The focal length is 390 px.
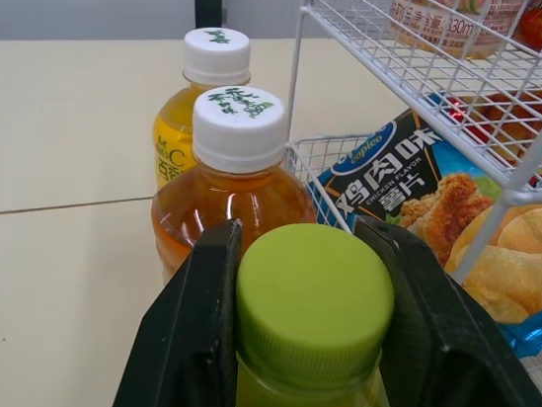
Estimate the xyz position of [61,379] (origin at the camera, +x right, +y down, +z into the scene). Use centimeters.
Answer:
(-11.4, 9.6, 21.0)

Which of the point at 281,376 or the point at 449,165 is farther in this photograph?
the point at 449,165

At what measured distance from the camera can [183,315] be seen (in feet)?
0.205

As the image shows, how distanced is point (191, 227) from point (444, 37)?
0.507 ft

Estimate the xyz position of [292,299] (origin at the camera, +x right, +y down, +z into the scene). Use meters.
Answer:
(0.004, 0.018, 0.072)

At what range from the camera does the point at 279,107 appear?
121mm

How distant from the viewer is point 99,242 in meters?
0.283

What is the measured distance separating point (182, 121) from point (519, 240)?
6.18 inches

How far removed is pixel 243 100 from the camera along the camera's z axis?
0.122 meters

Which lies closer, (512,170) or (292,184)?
(512,170)

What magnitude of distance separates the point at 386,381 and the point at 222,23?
30.12 inches

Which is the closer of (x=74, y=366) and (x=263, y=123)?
(x=263, y=123)

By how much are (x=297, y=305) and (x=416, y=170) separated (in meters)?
0.162

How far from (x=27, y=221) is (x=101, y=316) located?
11.0 centimetres

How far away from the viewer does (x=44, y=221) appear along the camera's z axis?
29.2 cm

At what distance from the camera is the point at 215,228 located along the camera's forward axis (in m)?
0.089

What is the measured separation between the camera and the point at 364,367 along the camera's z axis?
2.79 inches

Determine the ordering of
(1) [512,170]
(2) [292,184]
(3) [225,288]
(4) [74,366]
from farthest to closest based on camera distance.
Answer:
(4) [74,366] → (2) [292,184] → (1) [512,170] → (3) [225,288]

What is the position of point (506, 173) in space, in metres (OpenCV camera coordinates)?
(0.061, -0.008, 0.100)

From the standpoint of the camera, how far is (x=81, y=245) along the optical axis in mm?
279

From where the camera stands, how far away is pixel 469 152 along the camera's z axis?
0.351ft

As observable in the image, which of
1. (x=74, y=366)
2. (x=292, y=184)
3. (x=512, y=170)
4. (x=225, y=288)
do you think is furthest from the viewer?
(x=74, y=366)

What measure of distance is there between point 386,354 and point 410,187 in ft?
0.490
